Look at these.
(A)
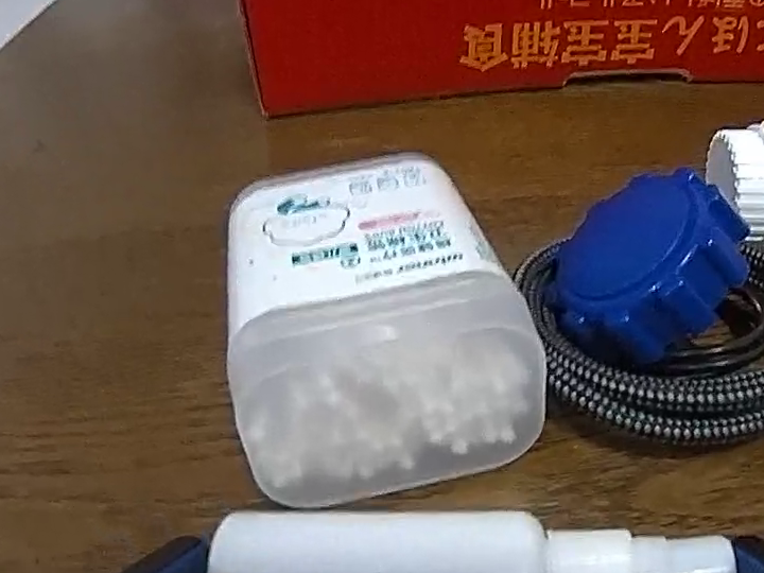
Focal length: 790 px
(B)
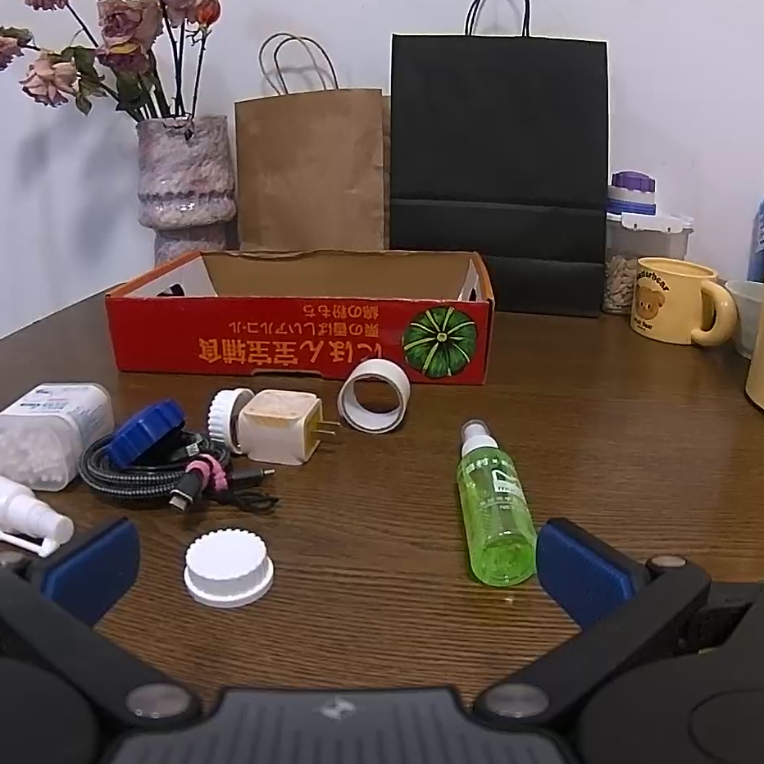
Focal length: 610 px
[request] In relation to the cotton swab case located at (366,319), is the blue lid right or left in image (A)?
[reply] right
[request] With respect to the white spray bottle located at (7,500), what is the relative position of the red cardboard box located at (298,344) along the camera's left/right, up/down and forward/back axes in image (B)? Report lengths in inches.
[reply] right: 5.6 inches, up: 3.6 inches and forward: 8.2 inches
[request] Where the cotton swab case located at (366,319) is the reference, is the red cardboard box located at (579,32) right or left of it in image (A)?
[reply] right
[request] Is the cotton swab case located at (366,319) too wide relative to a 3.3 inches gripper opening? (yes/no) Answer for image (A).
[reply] no
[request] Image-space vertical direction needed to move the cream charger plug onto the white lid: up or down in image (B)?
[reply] down
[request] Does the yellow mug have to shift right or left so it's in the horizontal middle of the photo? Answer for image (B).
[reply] left
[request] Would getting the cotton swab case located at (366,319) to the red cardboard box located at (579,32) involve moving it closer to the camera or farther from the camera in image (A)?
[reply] farther
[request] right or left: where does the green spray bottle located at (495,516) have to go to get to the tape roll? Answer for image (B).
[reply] left
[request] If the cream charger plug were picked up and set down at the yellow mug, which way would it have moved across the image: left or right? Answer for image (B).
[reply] right
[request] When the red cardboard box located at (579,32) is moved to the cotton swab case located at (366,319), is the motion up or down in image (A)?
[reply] down
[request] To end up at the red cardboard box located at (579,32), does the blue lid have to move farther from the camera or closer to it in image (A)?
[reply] farther
